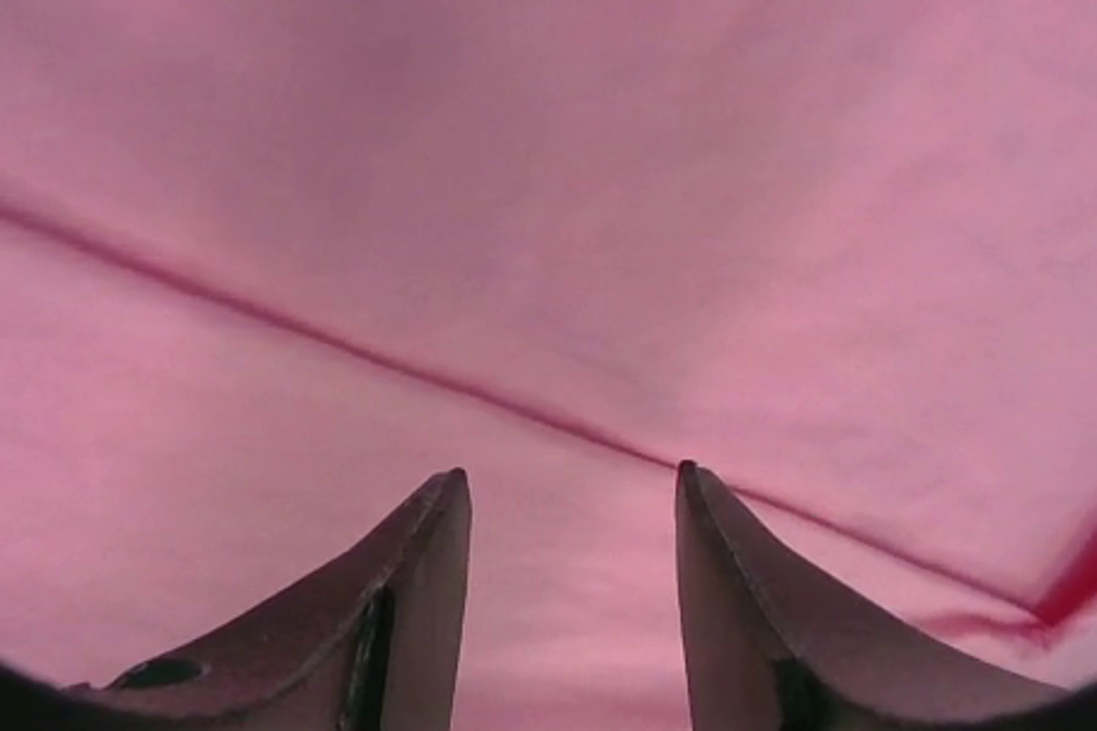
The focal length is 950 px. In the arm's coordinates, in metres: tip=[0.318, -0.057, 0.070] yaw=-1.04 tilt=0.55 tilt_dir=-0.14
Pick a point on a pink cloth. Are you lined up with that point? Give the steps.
Pink cloth: pixel (277, 156)
Going straight down, the gripper lands at: (468, 348)
Error right in the image ~ -0.033 m
Error up in the image ~ 0.045 m
Image right, in the arm's axes = (cos(yaw), sin(yaw)) = (cos(-1.04), sin(-1.04)) = (0.506, -0.862)
Image up, in the arm's axes = (-sin(yaw), cos(yaw)) = (0.862, 0.506)
Move = error right * image right + error up * image up = -0.033 * (0.506, -0.862) + 0.045 * (0.862, 0.506) = (0.022, 0.051) m
New position = tip + move = (0.318, -0.057) + (0.022, 0.051) = (0.340, -0.006) m
Distance to move = sqrt(0.022**2 + 0.051**2) = 0.056 m
Lined up (within 0.02 m)? 0.056 >= 0.02, so no
